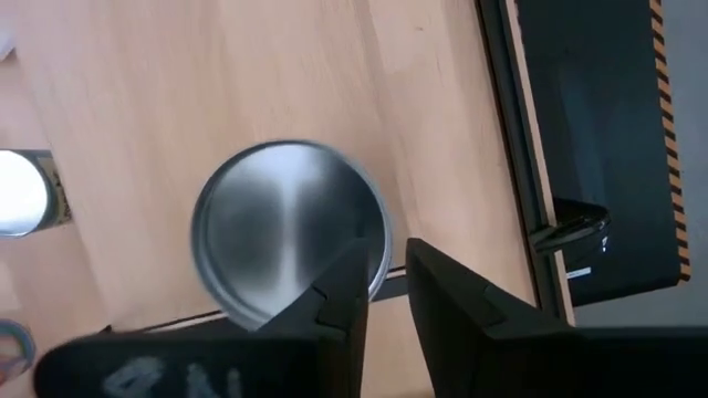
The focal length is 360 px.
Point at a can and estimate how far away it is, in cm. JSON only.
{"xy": [35, 210], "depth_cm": 26.0}
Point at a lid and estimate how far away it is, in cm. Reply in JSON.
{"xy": [23, 186], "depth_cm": 25.8}
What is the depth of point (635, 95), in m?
1.10
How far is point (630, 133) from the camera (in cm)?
111.9
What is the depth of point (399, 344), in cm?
38.5
